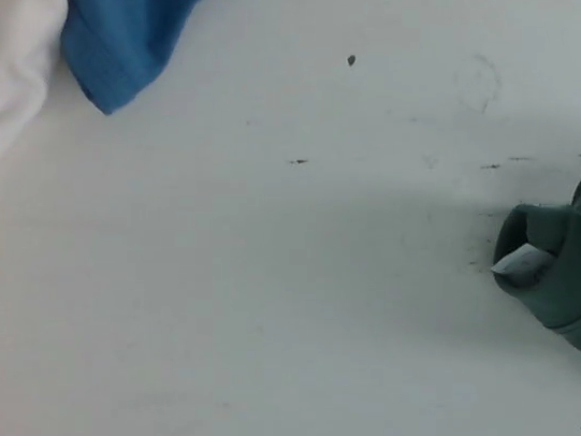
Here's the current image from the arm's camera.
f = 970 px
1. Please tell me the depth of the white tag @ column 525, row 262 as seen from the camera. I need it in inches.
14.5 in
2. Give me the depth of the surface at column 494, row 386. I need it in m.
0.376 m
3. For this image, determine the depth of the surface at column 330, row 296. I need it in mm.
377 mm
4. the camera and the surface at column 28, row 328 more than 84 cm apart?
no
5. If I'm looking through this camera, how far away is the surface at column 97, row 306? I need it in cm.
36.9 cm
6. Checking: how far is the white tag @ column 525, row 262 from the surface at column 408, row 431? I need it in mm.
80 mm
